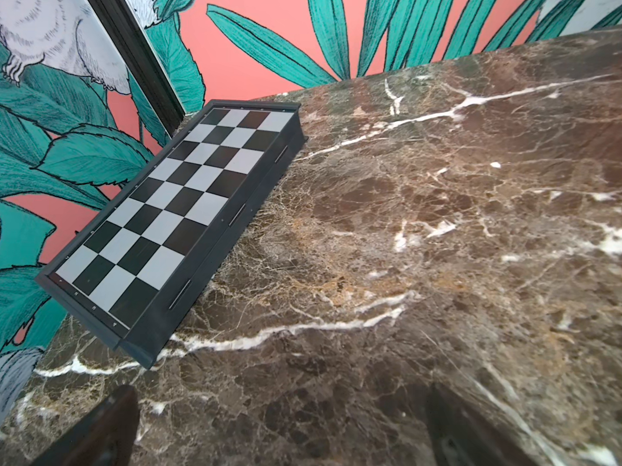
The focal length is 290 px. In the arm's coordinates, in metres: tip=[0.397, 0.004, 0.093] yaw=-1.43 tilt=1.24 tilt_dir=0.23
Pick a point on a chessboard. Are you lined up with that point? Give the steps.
Chessboard: at (179, 214)
Where the gripper would land, going straight down: (320, 445)
Error right in the picture ≈ -0.093 m
Error up in the picture ≈ 0.147 m
Picture right, in the arm's axes = (cos(yaw), sin(yaw)) = (cos(-1.43), sin(-1.43)) = (0.140, -0.990)
Picture up, in the arm's axes = (-sin(yaw), cos(yaw)) = (0.990, 0.140)
Move = error right × picture right + error up × picture up = -0.093 × (0.140, -0.990) + 0.147 × (0.990, 0.140) = (0.133, 0.113) m
Target = tip + move = (0.397, 0.004) + (0.133, 0.113) = (0.530, 0.117) m
Distance to move = √(0.133² + 0.113²) = 0.175 m
Lined up (within 0.02 m)? 0.175 ≥ 0.02, so no
